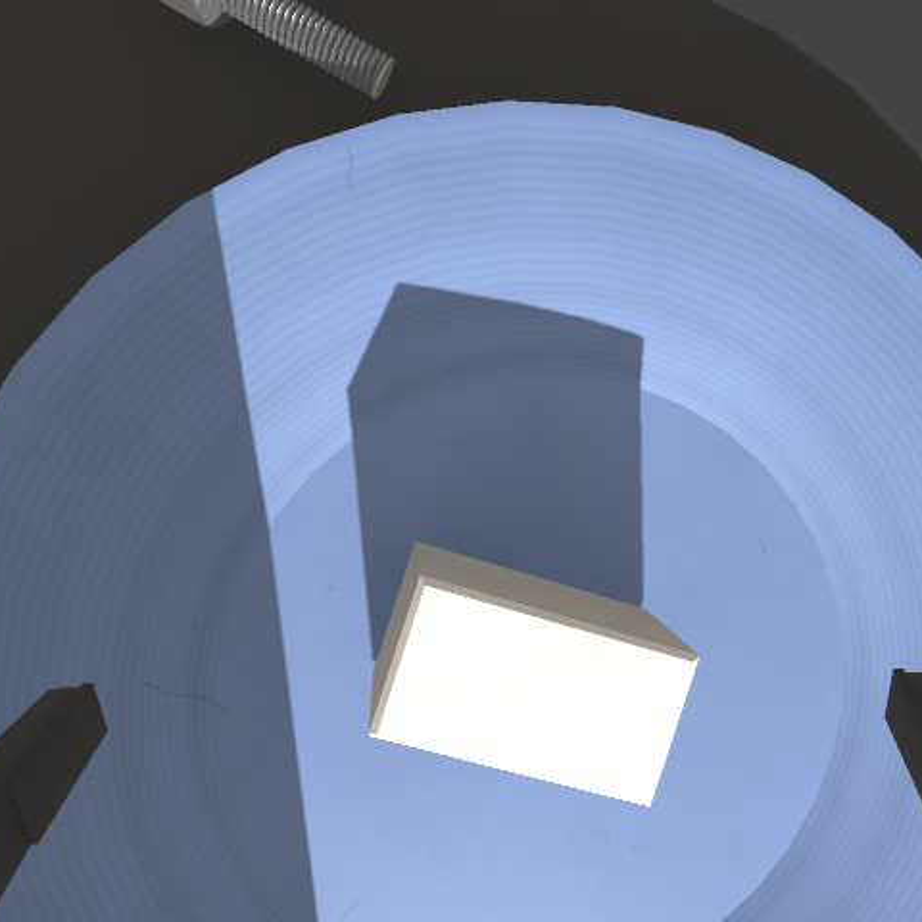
Question: Is the bolt at a distance of less than 22 centimeters from the tips of the gripper fingers? Write 1 for yes and 0 for no.
Answer: 1

Question: Tell me the distance between the camera and the plate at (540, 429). Round it. Reply in plain English.
Answer: I'd say 17 centimeters.

Question: Give the along-axis distance from the fingertip plane to point (721, 452). Round it. Reply in plain English.
Answer: Roughly 8 centimeters ahead of the tips.

Question: How far up or down in the gripper frame must the TCP shift to be aligned with point (496, 139)? Round it. Reply in plain English.
Answer: 5 centimeters up relative to the gripper axis.

Question: How far does the hand have to reach forward to get level with point (496, 139)? Round it. Reply in plain English.
Answer: Looks like 8 centimeters.

Question: From the wrist cam's point of view, where is point (152, 137) relative to the gripper's aim, horizontally and vertically? Round it. Reply in plain English.
Answer: 6 centimeters to the left and 5 centimeters up to line up with point (152, 137).

